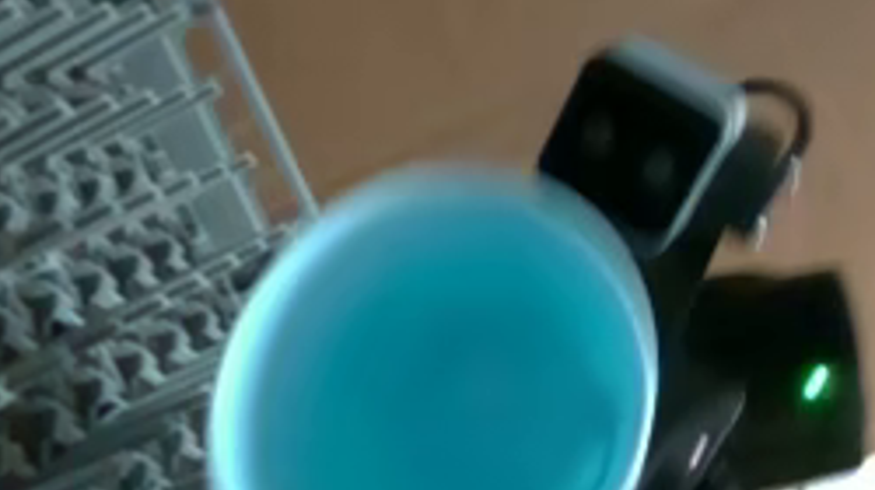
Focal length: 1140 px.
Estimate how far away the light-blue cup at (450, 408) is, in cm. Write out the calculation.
Physical size ≈ 8.2 cm
Endpoints: (219, 380), (650, 433)
Apparent size = √((650 - 219)² + (433 - 380)²) = 434 px
Depth = focal length · physical size / apparent size = 1140 · 8.2 / 434 = 21.5 cm
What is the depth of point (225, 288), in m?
0.831
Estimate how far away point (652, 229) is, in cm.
29.9
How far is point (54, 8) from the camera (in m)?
0.630
